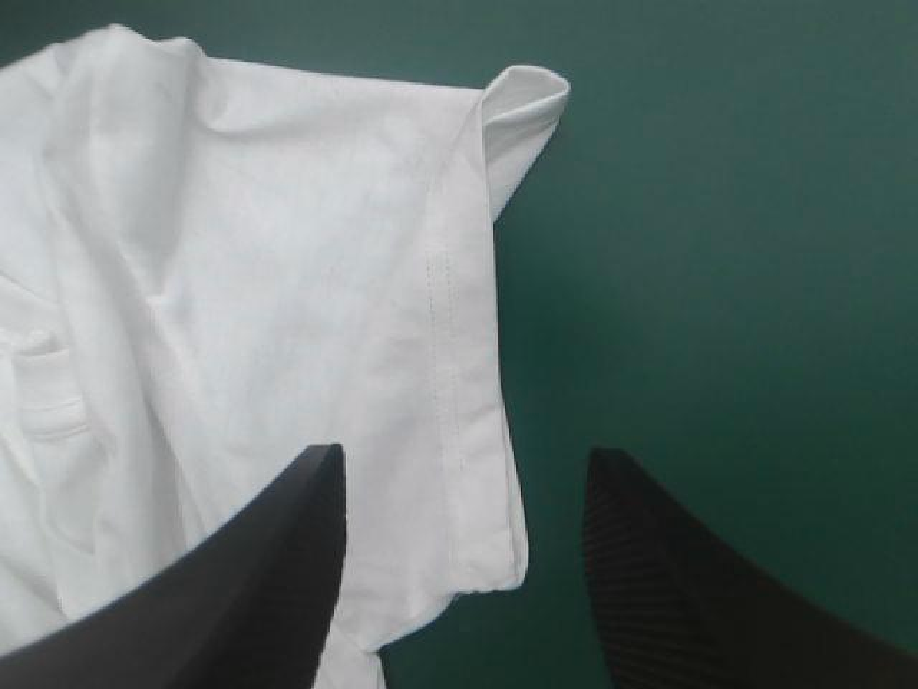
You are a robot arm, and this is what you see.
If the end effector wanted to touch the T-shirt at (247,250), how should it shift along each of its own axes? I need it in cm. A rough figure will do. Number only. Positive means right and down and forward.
-7, -1, 13
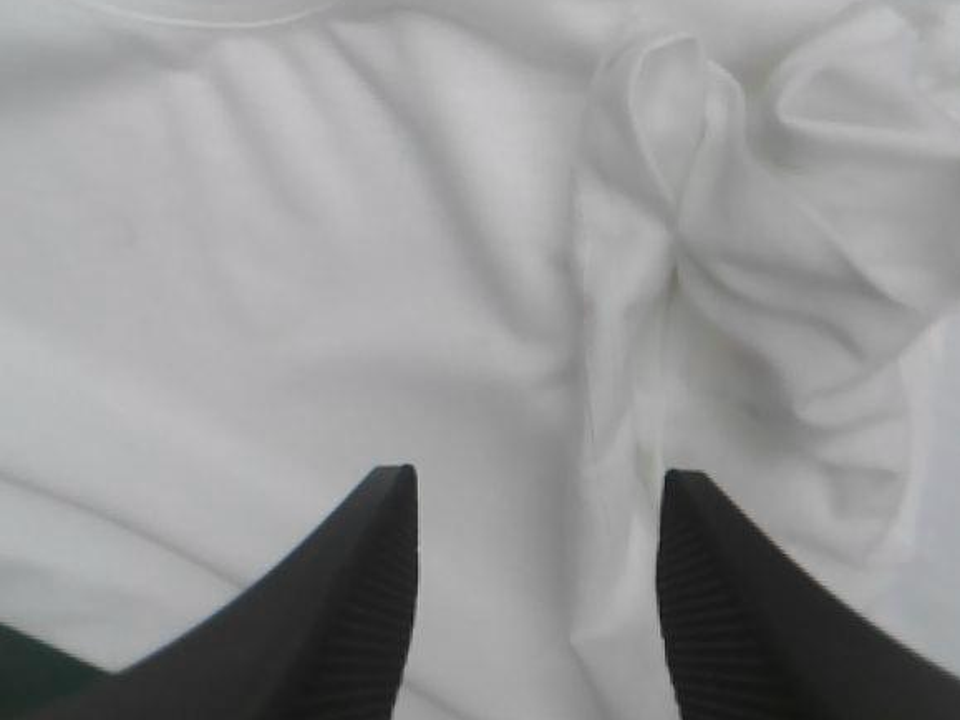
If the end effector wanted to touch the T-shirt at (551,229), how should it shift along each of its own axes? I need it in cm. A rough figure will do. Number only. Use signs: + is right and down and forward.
0, -2, 8
